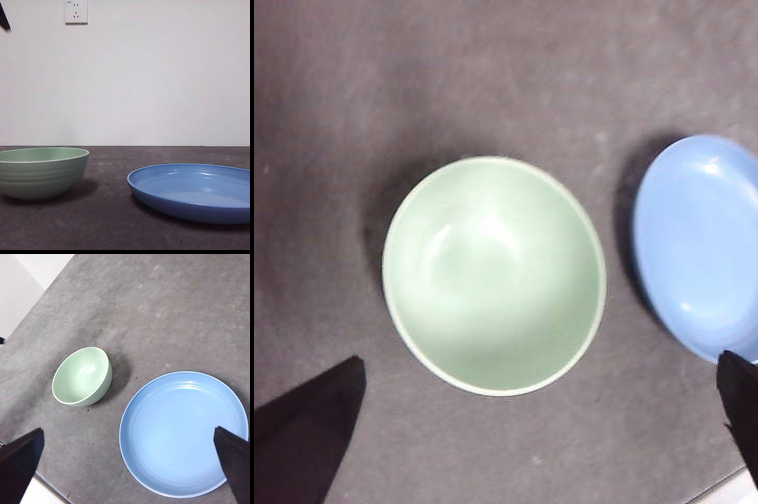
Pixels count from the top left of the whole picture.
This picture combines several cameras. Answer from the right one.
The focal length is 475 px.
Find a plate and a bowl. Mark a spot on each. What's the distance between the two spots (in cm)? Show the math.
Plate: pixel (717, 247), depth ≈ 43.6 cm
Bowl: pixel (494, 275), depth ≈ 31.9 cm
Gap across the image ≈ 19.2 cm
Depth gap = 43.6 − 31.9 = 11.7 cm
Straight-line distance = √(gap across the image² + depth gap²) = √(19.2² + 11.7²) = 22.5 cm
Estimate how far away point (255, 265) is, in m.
0.261
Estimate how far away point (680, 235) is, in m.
0.413
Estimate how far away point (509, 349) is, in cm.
29.7
